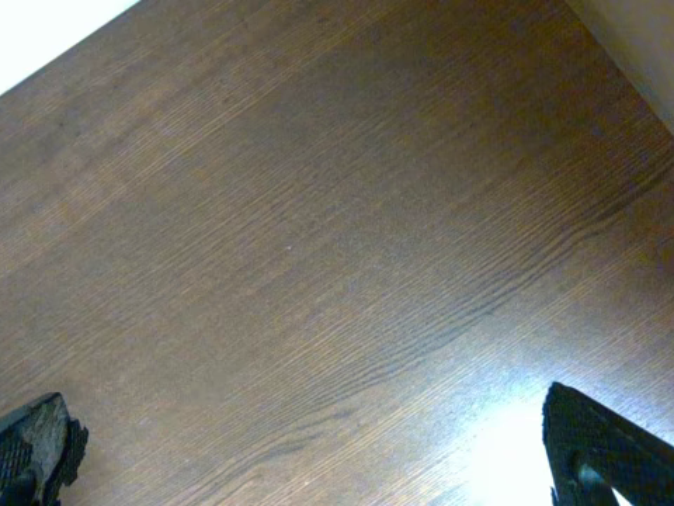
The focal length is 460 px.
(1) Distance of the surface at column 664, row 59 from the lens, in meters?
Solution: 0.400 m from the camera.
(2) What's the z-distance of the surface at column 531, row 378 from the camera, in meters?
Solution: Looks like 0.406 m.
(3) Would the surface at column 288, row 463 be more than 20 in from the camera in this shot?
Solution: No
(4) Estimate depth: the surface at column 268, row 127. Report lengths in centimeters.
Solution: It's 41.0 cm away.
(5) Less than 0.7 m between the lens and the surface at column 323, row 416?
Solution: Yes
